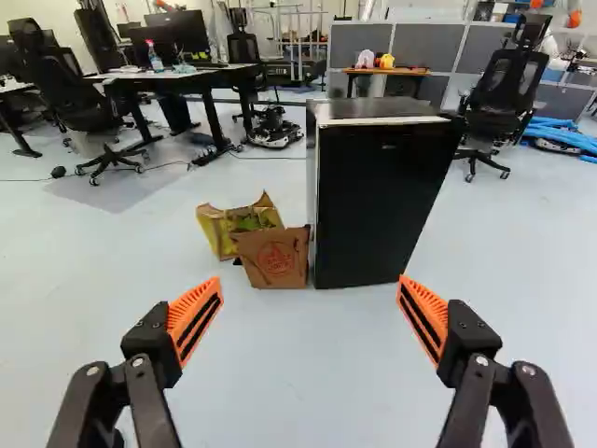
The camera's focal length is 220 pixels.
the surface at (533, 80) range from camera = 5.1 ft
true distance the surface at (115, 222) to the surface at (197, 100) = 13.0 ft
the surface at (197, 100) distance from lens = 14.6 ft
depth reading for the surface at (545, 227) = 5.0 ft
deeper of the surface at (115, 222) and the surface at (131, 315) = The surface at (115, 222)
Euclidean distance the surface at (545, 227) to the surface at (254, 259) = 6.5 ft
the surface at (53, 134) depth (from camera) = 10.4 ft
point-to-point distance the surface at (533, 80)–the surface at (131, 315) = 9.7 ft
